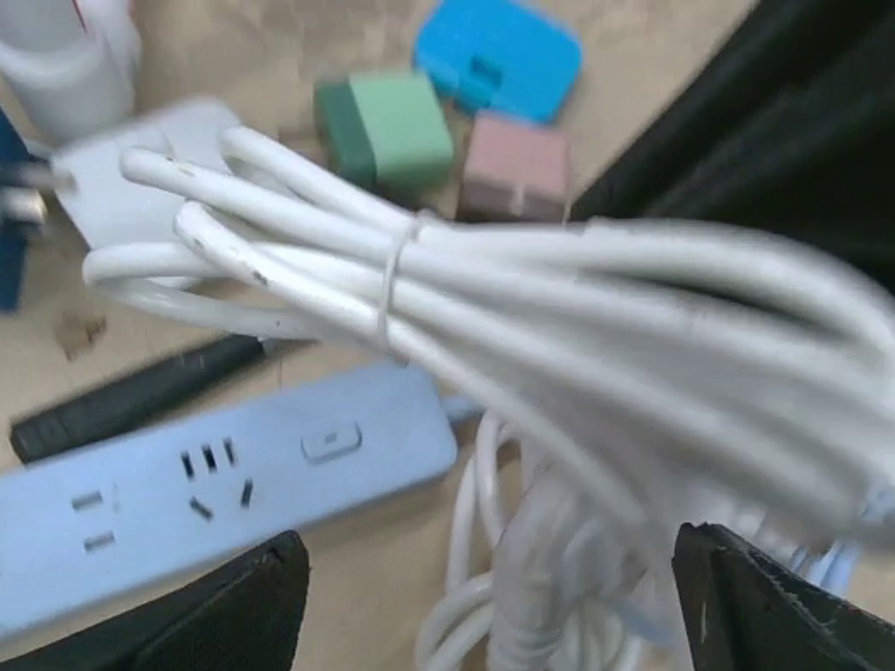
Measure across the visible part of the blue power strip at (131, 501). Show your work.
Physical span ≈ 4.5 cm
Endpoints: (111, 440), (157, 581)
Span in the image = √((157 − 111)² + (581 − 440)²) = 148 px
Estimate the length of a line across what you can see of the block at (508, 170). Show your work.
Physical span ≈ 4.1 cm
Endpoints: (466, 166), (569, 176)
Span in the image = √((569 − 466)² + (176 − 166)²) = 103 px
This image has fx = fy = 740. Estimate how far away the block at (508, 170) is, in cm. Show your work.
Depth = focal length × physical span ÷ span in the image = 740 × 4.1 ÷ 103 = 29.5 cm
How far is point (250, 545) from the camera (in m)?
0.220
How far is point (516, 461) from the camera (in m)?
0.274
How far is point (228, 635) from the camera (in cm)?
10.6
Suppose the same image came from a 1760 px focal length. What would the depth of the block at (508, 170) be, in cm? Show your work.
Depth = focal length × physical span ÷ span in the image = 1760 × 4.1 ÷ 103 = 70.1 cm
